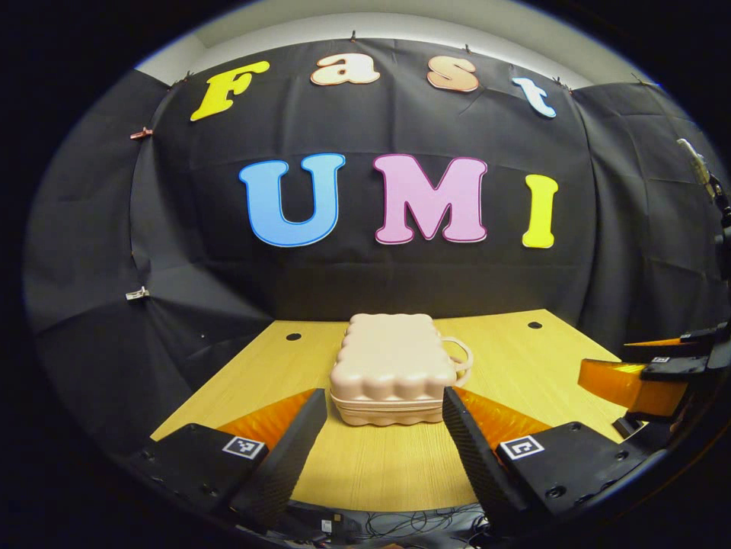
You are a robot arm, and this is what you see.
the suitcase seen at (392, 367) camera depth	38.7 cm
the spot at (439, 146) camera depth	60.0 cm
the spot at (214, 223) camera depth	68.6 cm
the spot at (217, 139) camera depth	58.4 cm
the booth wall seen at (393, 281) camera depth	75.2 cm
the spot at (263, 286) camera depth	77.2 cm
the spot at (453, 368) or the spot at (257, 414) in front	The spot at (257, 414)
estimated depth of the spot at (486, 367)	53.4 cm
